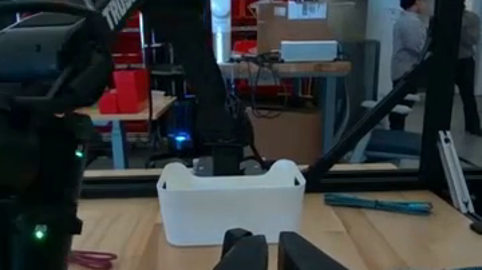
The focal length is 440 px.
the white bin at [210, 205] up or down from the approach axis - Down
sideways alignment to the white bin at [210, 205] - Left by 0.047 meters
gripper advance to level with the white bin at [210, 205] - 0.409 meters
